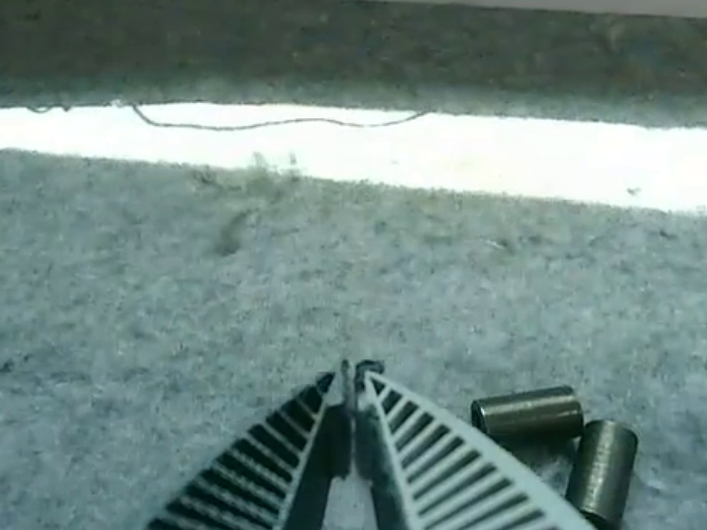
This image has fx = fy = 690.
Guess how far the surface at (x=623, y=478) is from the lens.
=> 213 mm
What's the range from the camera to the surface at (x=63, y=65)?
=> 395 mm
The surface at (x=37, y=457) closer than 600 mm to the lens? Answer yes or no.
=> yes
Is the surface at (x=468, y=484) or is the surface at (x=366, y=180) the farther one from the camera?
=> the surface at (x=366, y=180)
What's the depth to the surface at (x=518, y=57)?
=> 405 mm
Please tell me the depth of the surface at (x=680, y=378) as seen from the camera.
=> 252 mm
